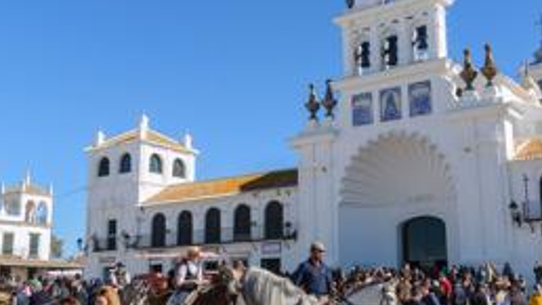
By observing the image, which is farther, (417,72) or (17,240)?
(17,240)

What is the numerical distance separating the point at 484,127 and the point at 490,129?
0.96 feet

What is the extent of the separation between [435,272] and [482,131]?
6.51 metres

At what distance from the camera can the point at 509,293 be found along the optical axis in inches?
588

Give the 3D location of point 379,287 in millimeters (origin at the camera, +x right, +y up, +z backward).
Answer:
(1417, -1792, -8028)

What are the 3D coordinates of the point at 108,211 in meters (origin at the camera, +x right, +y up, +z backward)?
(-11.24, -4.09, -41.03)

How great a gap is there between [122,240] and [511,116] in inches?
963

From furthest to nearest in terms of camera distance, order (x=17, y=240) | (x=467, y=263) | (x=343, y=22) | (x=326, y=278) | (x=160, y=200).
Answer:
(x=17, y=240) → (x=160, y=200) → (x=343, y=22) → (x=467, y=263) → (x=326, y=278)

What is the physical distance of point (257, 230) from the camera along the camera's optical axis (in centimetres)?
3448

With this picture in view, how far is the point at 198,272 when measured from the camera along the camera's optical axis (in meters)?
11.9

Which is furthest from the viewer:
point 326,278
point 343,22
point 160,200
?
point 160,200

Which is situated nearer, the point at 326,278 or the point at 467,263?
the point at 326,278

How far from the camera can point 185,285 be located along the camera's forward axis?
35.2 ft

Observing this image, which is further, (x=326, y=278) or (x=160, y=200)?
(x=160, y=200)

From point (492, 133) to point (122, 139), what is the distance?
82.5 feet

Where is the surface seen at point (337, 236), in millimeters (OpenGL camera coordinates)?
(3204, -4188, -29930)

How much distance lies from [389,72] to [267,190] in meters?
9.62

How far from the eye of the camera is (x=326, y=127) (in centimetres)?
3130

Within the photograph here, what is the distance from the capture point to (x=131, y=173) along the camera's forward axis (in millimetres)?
40910

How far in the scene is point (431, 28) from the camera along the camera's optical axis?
29.9 m

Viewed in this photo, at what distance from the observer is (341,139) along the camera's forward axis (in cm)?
3092

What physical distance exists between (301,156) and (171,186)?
1321 cm

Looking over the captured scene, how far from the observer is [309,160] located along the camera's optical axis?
31.6 metres
